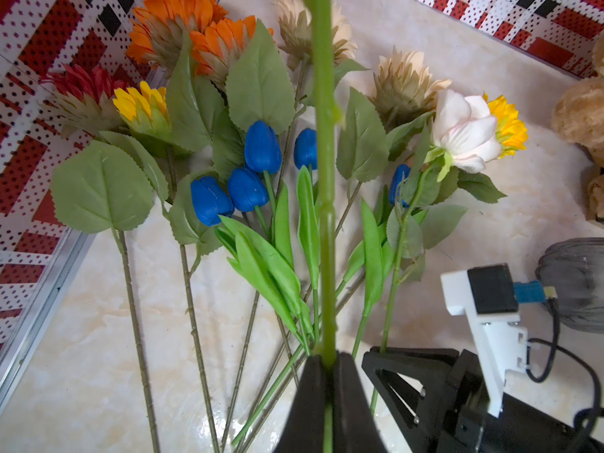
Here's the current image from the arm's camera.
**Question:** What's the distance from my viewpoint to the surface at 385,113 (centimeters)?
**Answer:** 29.3 centimeters.

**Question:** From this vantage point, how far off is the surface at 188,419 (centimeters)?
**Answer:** 25.6 centimeters.

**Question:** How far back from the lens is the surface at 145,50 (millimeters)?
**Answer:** 279 millimeters.

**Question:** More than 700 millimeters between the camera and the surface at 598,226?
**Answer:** No.

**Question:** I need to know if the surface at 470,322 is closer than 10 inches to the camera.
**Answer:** Yes.

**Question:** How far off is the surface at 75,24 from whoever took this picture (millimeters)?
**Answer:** 259 millimeters.

